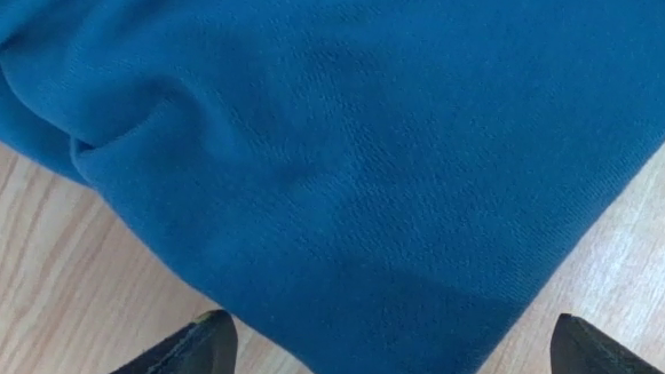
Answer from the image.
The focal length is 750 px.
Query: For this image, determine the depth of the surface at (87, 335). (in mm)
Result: The surface at (87, 335) sits about 200 mm away.
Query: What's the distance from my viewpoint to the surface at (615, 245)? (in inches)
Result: The depth is 7.1 in.
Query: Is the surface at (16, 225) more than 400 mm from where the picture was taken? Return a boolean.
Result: False
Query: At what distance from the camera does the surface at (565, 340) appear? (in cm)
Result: Around 13.3 cm.
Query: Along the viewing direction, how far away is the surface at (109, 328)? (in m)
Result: Looks like 0.199 m.
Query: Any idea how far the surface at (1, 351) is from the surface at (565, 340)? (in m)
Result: I'd say 0.151 m.
